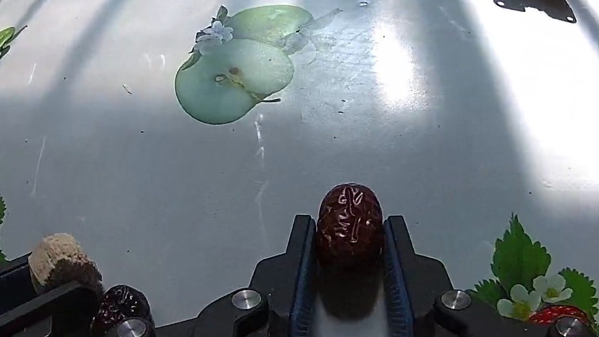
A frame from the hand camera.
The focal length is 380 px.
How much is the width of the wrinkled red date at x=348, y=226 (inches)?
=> The width across the wrinkled red date at x=348, y=226 works out to 0.8 inches.
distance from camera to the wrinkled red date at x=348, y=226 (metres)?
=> The wrinkled red date at x=348, y=226 lies at roughly 0.111 metres from the camera.
